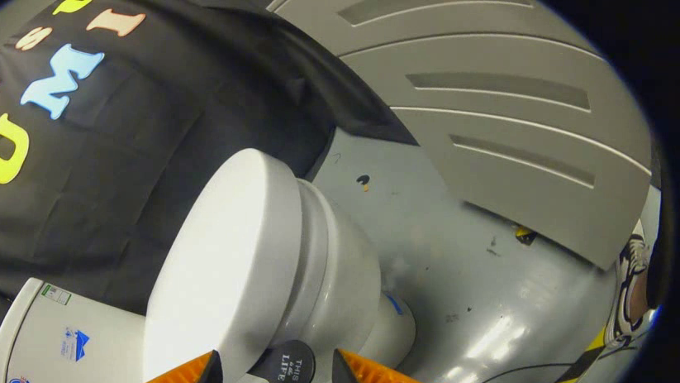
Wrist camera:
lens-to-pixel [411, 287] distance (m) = 0.589
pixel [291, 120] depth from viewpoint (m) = 1.214
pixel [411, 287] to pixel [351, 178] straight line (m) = 0.520
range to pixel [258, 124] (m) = 1.115
